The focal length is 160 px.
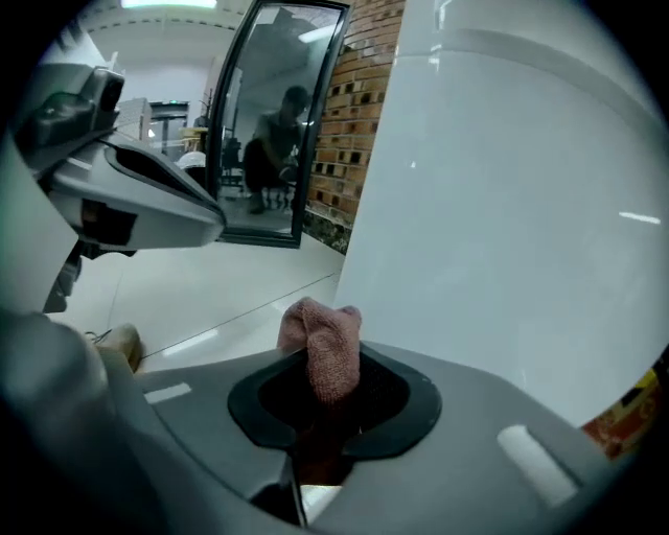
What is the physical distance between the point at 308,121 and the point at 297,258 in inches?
18.81

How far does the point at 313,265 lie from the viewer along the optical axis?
55.6 cm

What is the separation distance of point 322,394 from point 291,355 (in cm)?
2.8

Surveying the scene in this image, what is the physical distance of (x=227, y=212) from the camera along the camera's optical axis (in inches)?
20.26

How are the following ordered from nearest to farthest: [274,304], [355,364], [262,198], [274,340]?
[355,364] → [274,340] → [274,304] → [262,198]

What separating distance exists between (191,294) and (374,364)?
46.1 cm

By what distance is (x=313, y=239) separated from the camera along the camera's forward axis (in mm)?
752

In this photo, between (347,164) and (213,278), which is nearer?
(213,278)

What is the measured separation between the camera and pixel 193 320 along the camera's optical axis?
10.38 inches

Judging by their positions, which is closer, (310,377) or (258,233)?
(310,377)

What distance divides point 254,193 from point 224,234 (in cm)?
20.1

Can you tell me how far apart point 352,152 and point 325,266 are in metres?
0.45

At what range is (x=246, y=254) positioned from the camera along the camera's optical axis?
528mm

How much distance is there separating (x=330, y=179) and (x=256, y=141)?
0.33 meters

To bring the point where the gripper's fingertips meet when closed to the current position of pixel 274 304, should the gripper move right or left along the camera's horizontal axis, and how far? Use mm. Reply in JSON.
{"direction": "left", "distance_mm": 146}

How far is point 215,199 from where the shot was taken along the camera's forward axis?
18.74 inches

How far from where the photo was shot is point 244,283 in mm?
401

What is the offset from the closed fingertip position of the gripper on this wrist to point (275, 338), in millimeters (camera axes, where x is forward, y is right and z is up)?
(187, -118, -100)

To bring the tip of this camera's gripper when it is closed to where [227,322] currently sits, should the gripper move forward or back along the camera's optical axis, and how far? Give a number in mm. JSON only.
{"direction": "forward", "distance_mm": 183}

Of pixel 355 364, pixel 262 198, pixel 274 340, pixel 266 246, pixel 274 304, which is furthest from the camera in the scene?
pixel 266 246

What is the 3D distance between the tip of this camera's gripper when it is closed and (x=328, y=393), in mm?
40

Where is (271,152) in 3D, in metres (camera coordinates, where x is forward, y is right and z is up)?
(0.442, -0.219, 0.373)

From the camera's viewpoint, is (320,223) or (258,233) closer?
(258,233)

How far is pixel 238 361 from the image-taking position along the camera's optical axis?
2.48 inches

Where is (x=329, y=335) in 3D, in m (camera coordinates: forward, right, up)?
(0.083, -0.004, -0.040)

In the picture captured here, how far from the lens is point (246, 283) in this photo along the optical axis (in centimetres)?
40.3

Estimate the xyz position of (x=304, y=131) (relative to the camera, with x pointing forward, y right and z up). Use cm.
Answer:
(42.5, -10.5, 43.6)
